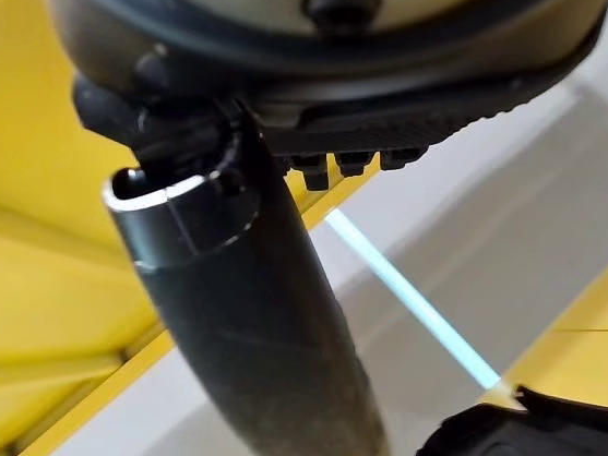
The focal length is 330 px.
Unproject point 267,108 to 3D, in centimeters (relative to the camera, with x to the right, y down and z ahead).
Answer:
(-0.7, -2.3, 6.3)

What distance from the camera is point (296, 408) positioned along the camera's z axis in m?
0.082

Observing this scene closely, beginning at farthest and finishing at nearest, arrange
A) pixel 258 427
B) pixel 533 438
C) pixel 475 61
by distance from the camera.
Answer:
pixel 533 438, pixel 258 427, pixel 475 61

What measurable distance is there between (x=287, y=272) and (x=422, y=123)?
4.3 cm

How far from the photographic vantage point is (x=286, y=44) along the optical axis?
55mm

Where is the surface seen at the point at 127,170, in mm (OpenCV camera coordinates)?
(-36, -12, 68)

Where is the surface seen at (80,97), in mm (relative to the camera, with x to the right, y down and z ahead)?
(-40, -23, 61)

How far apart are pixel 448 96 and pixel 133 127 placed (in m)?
0.057

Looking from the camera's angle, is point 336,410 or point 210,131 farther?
point 336,410

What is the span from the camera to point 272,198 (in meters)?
0.068

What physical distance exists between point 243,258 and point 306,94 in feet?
0.110

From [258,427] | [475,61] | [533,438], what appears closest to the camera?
[475,61]

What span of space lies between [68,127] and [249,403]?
8.86 inches

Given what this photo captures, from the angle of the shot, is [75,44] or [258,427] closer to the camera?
[75,44]

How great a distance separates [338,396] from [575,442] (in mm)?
266

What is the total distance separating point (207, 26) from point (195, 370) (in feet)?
0.227

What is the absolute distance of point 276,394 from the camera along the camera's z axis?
0.259ft

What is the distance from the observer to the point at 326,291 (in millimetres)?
84

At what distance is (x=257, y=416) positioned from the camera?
0.269 ft

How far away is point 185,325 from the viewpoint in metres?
0.071

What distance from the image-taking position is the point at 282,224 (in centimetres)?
7.0

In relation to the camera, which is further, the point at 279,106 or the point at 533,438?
the point at 533,438

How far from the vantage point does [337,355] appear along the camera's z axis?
3.31 inches
